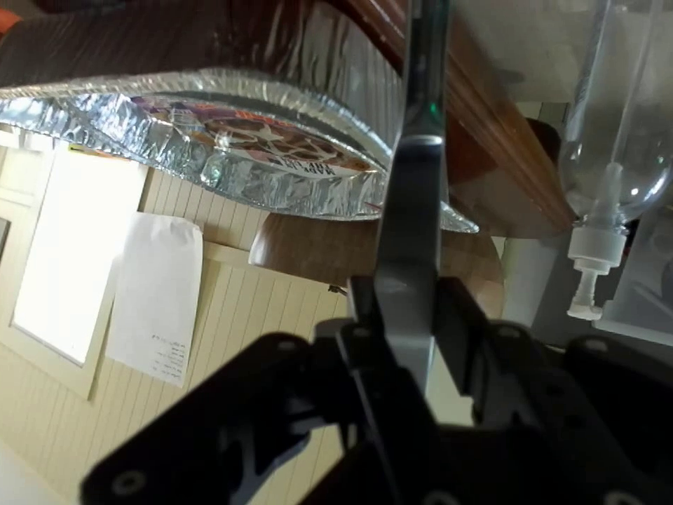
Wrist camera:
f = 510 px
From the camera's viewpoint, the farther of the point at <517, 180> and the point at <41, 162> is the point at <41, 162>.
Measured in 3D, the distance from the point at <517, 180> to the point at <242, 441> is forty-three centimetres.
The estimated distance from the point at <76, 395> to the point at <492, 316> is two hundred sixty-six centimetres.
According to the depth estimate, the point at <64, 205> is two hundred ninety-four centimetres from the camera.
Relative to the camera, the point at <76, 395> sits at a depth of two hundred fifty-nine centimetres.
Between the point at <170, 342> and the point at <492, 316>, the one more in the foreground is the point at <492, 316>.
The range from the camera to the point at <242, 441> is ten centimetres.
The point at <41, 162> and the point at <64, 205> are forty-three centimetres apart.
